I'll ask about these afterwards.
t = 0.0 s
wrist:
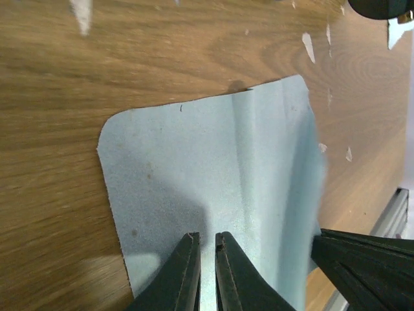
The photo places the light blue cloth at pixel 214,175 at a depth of 104 millimeters.
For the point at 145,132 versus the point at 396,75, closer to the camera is the point at 145,132.
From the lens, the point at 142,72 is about 78 millimeters away.
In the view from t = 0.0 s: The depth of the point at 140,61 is 77 millimeters.
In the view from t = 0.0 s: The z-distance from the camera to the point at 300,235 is 165 millimeters.
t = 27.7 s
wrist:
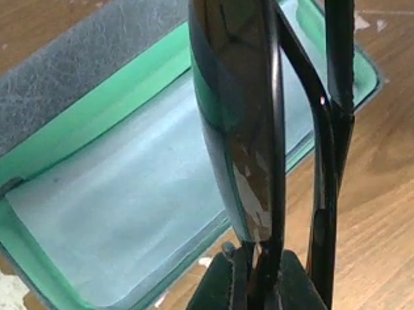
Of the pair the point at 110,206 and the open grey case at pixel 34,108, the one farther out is the point at 110,206.
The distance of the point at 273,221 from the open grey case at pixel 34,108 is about 73 millimeters.
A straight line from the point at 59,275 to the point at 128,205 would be 35 millimeters long.
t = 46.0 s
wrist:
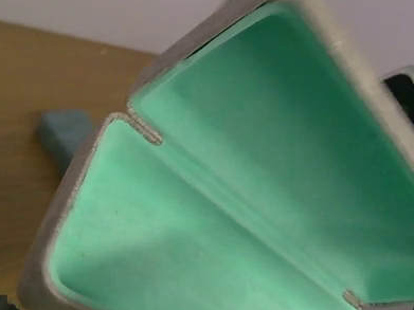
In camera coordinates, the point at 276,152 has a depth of 150 millimeters.
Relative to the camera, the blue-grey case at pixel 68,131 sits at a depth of 509 millimeters.
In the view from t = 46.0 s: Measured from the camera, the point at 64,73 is 646 millimeters away.
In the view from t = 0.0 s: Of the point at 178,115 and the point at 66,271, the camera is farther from the point at 178,115.
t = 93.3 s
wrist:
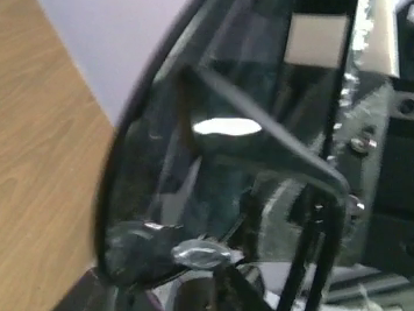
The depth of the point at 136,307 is 517 millimeters.
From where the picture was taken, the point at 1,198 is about 395 millimeters away.
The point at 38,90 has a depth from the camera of 493 millimeters.
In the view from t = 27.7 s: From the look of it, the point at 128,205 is 211 millimeters from the camera.
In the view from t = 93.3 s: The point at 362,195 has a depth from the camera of 156 millimeters.
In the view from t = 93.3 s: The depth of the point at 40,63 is 514 millimeters.
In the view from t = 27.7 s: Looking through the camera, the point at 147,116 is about 211 millimeters away.
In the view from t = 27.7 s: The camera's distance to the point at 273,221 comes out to 87 millimeters.
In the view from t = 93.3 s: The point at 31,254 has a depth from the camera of 409 millimeters.
